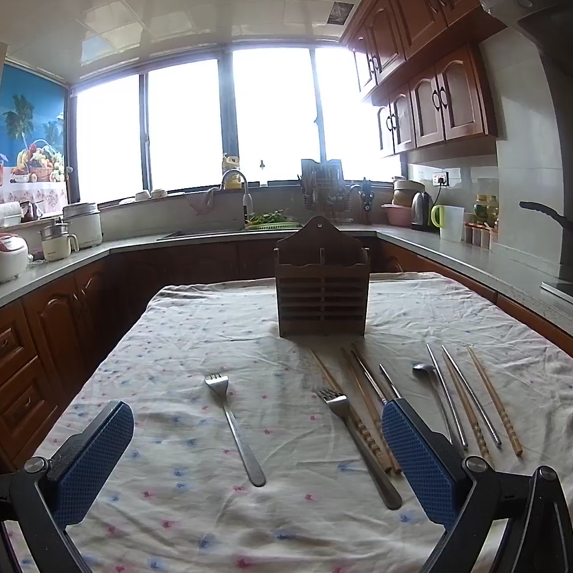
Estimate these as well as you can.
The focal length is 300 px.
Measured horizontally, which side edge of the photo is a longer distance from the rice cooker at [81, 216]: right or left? Right
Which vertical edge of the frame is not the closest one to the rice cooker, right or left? Right
